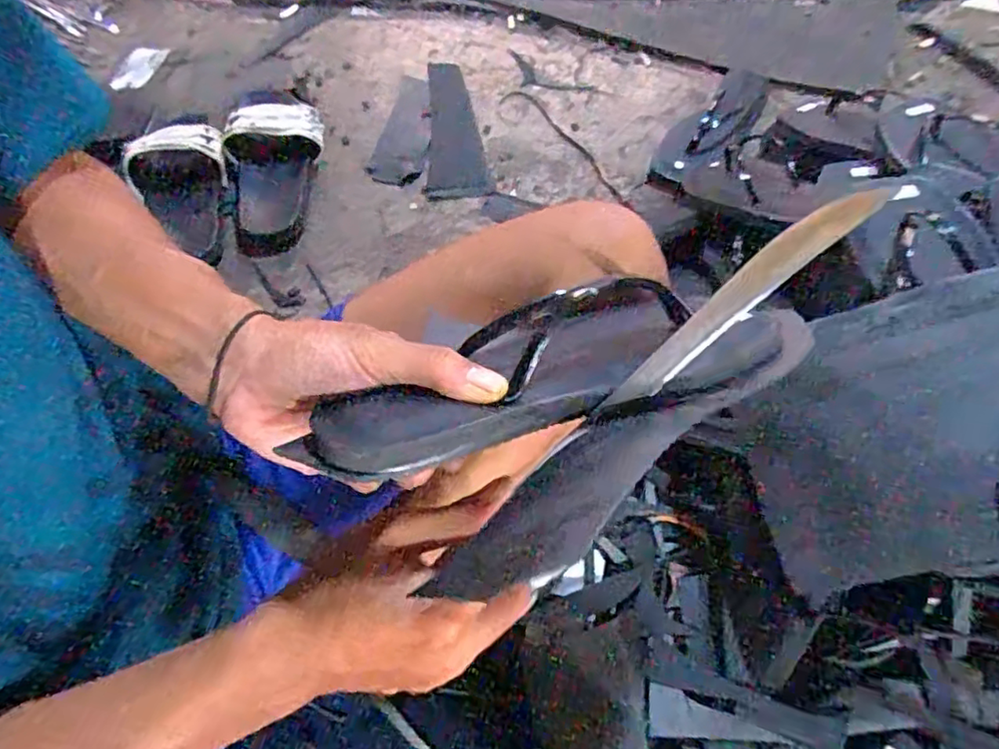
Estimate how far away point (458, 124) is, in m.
0.856
